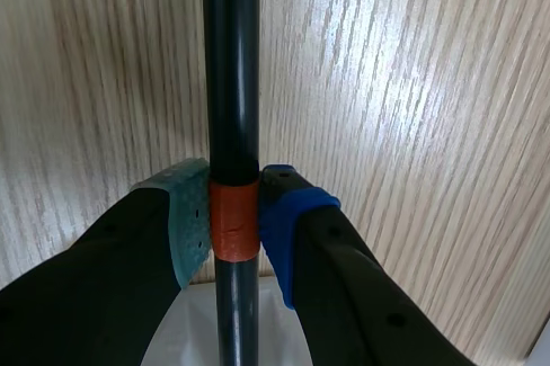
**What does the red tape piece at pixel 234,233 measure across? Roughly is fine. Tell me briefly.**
To grasp the red tape piece at pixel 234,233, the gripper must open about 1 cm.

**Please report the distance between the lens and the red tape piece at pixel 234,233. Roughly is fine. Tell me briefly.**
The camera is separated from the red tape piece at pixel 234,233 by 10 cm.

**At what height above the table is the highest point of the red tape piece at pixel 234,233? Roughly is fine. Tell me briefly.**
The top of the red tape piece at pixel 234,233 is 3 cm above the table.

